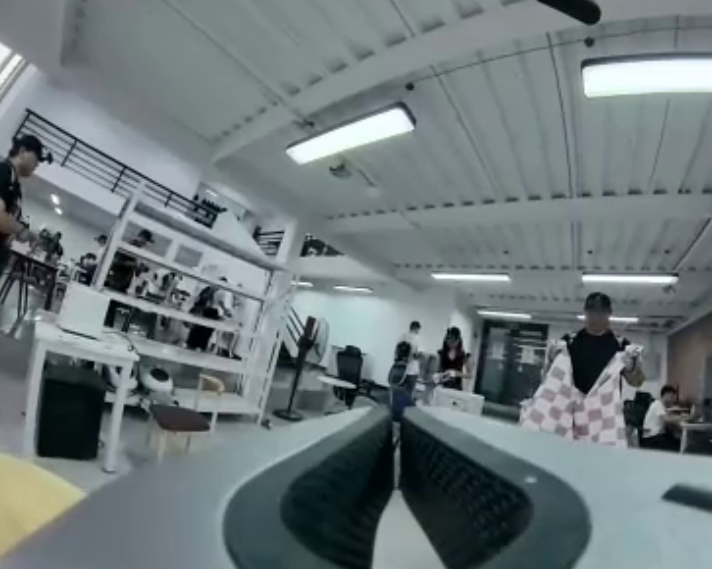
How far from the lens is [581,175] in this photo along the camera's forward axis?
208.8 cm

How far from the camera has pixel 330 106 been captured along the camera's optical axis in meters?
2.21

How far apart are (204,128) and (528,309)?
5.49m

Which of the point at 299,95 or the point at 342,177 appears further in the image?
the point at 342,177

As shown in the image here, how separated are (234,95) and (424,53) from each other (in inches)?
70.32

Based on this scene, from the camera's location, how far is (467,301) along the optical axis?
521.1cm

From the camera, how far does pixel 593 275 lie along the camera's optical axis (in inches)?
121.65

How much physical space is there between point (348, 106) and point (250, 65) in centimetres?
84.8

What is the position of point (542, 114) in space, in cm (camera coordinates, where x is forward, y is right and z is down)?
(166.4, 131.2, -121.4)

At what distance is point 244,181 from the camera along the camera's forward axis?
3.53 meters

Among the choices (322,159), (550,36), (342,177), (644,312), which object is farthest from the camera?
(644,312)

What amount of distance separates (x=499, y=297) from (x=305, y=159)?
4.18m

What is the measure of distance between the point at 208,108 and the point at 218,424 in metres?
3.19

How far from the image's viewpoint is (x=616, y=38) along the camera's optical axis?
3.067 feet

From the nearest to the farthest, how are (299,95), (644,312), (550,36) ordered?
(550,36)
(299,95)
(644,312)

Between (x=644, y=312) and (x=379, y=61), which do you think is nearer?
(x=379, y=61)

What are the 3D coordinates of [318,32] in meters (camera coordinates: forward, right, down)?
(1.538, -0.282, -1.614)

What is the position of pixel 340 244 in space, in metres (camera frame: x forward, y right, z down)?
(4.624, -0.254, -0.632)

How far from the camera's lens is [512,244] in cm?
374.1

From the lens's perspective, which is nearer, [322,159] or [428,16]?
[428,16]

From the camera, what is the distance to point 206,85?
2205 mm

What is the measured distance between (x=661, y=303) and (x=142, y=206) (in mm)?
7759

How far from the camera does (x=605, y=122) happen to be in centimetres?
149.2
